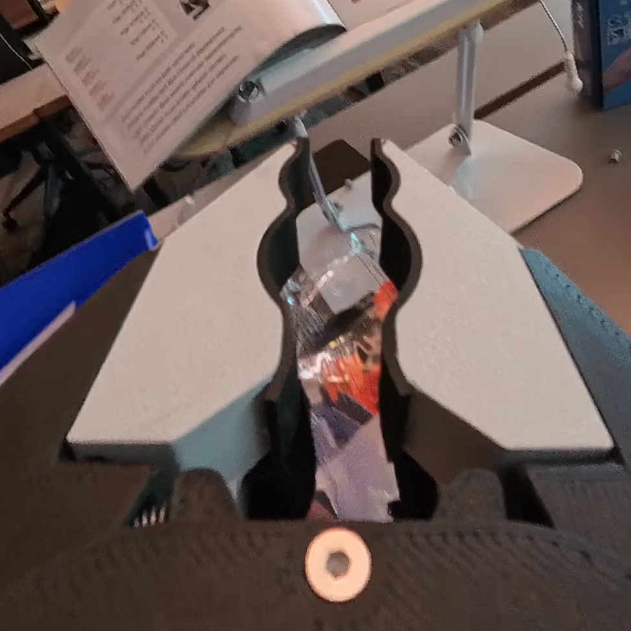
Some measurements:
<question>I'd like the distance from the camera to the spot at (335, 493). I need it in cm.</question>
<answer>29.0</answer>
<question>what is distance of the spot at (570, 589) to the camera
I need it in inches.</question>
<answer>2.1</answer>
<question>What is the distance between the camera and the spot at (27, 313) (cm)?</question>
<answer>41.2</answer>
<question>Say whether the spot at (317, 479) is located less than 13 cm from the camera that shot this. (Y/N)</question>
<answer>N</answer>
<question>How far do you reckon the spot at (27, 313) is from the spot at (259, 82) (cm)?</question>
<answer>25.9</answer>
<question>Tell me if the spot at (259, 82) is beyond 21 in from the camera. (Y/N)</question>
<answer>N</answer>
